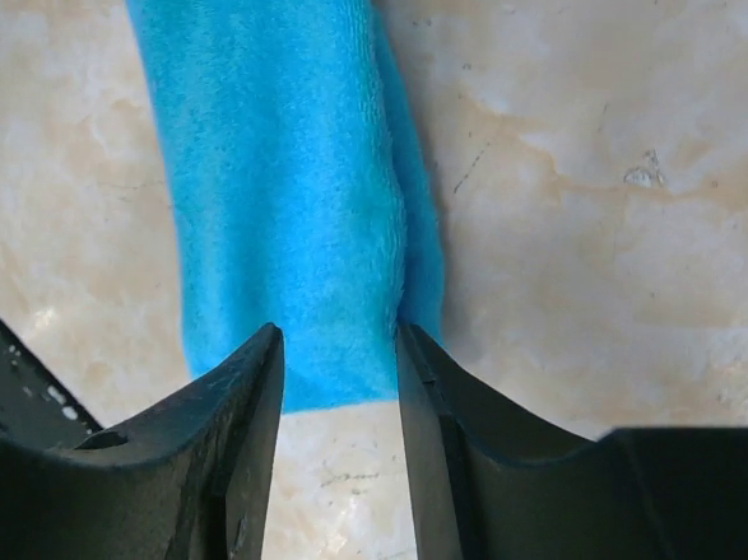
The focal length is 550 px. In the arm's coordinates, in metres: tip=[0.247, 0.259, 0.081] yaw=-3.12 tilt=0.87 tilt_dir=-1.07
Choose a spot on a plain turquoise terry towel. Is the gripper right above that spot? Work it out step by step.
Plain turquoise terry towel: pixel (294, 168)
Spot straight below the gripper: (422, 297)
Gap right in the picture ≈ -0.050 m
Gap up in the picture ≈ 0.046 m
Picture right, in the arm's axes = (cos(yaw), sin(yaw)) = (cos(-3.12), sin(-3.12)) = (-1.000, -0.022)
Picture up, in the arm's axes = (-sin(yaw), cos(yaw)) = (0.022, -1.000)
Move = gap right × picture right + gap up × picture up = -0.050 × (-1.000, -0.022) + 0.046 × (0.022, -1.000) = (0.051, -0.045) m
Target = tip + move = (0.247, 0.259) + (0.051, -0.045) = (0.298, 0.214) m
Length of the move = √(0.051² + (-0.045)²) = 0.068 m
Lined up (within 0.02 m)? 0.068 ≥ 0.02, so no
